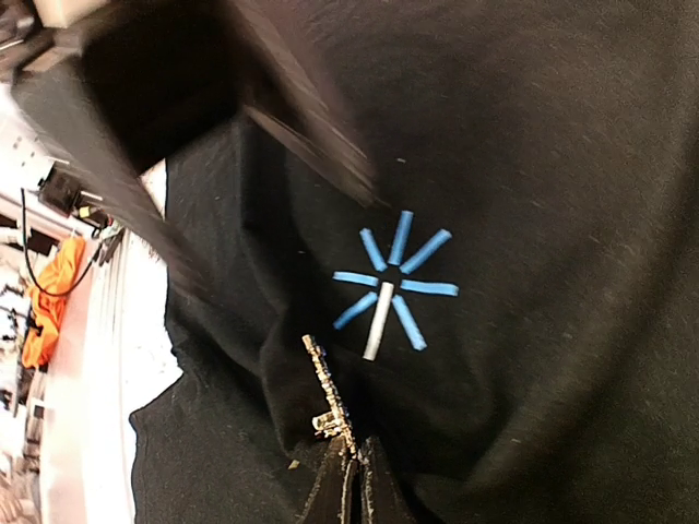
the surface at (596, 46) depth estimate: 10.5 centimeters
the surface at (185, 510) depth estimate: 15.7 centimeters
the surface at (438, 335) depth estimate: 11.1 centimeters
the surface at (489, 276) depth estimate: 10.7 centimeters
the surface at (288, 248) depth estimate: 16.6 centimeters
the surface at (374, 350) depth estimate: 12.4 centimeters
